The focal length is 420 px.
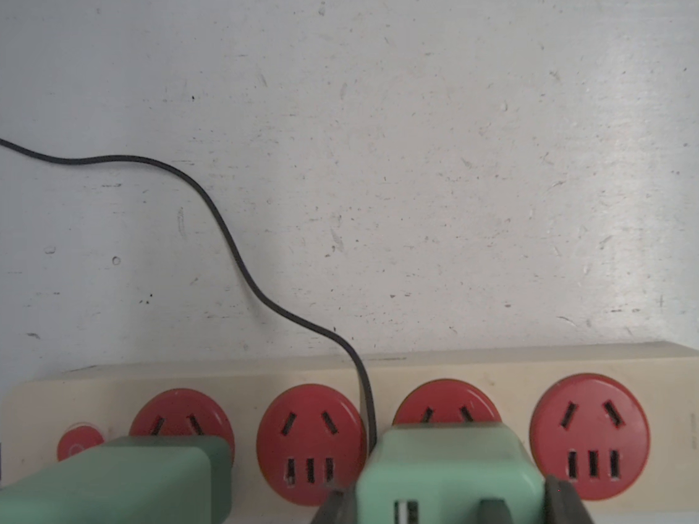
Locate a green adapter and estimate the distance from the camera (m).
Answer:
(440, 460), 0.086 m

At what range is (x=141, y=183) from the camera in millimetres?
185

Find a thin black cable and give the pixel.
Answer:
[366, 390]

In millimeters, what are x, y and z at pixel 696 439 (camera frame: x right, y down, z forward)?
(106, 51, 116)

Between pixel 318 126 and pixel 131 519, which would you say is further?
pixel 318 126

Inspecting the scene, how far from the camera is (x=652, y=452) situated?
0.386 ft

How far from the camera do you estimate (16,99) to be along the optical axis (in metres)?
0.198

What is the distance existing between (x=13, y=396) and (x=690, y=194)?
0.249 meters

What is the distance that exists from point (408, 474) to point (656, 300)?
0.120 metres

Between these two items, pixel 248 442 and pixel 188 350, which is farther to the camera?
pixel 188 350

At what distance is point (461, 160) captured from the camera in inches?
6.17

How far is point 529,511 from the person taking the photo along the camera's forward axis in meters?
0.080

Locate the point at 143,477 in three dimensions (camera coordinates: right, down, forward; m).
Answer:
(-0.052, 0.052, 0.116)

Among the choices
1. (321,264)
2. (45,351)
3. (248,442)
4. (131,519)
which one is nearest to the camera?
(131,519)

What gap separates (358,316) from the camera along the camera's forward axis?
0.165 meters

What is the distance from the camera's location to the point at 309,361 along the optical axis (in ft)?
0.504

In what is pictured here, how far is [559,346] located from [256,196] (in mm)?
131

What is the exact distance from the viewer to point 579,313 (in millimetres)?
147

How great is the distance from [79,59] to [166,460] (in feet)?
0.533
